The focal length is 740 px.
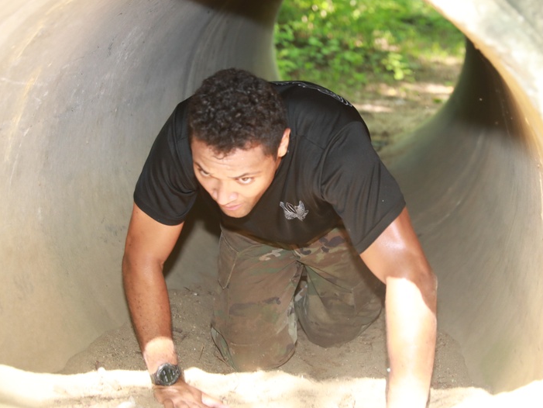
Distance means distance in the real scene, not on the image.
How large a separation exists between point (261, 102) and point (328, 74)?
576 cm

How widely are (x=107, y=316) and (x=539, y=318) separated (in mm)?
2026

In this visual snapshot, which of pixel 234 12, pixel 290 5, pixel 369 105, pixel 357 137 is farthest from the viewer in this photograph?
pixel 290 5

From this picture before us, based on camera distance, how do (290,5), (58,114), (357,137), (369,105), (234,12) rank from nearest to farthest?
(357,137) < (58,114) < (234,12) < (369,105) < (290,5)

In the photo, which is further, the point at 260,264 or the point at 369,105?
the point at 369,105

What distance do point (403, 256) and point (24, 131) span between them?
5.56 feet

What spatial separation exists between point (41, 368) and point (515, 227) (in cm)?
216

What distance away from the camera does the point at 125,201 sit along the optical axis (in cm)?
405

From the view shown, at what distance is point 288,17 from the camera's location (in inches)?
368

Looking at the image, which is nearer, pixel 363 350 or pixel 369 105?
pixel 363 350

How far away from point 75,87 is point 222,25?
161 centimetres

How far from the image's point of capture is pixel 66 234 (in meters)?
3.54

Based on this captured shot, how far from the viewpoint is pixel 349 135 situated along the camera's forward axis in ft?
9.28

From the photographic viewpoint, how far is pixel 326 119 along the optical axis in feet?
9.57

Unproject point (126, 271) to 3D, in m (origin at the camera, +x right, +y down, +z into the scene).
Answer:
(-0.61, 0.28, 3.11)

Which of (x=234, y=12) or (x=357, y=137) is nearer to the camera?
(x=357, y=137)

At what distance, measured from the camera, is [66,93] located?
338 centimetres

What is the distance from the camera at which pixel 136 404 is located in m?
3.03

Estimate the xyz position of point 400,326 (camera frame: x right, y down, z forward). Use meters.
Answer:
(0.46, 0.44, 2.60)

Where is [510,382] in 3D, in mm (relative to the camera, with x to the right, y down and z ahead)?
(919, 683, 2799)

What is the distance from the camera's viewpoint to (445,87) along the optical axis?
8.30 meters

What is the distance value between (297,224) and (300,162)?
0.42 metres

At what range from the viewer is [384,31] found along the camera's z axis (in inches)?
376
